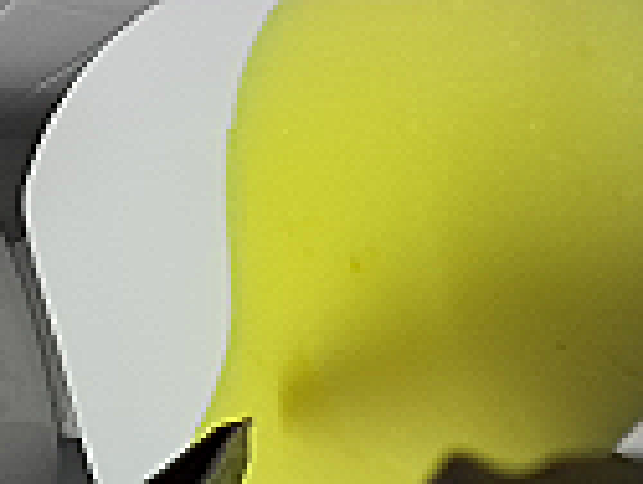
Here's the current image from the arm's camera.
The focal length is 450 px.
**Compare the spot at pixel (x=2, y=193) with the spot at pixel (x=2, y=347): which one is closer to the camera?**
The spot at pixel (x=2, y=347)

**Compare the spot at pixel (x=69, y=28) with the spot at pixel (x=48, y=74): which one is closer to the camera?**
The spot at pixel (x=69, y=28)

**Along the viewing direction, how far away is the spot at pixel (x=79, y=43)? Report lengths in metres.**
0.366 meters

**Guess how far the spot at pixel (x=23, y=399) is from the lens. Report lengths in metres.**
0.360 meters

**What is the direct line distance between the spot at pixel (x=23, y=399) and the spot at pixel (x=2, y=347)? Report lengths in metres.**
0.045 meters

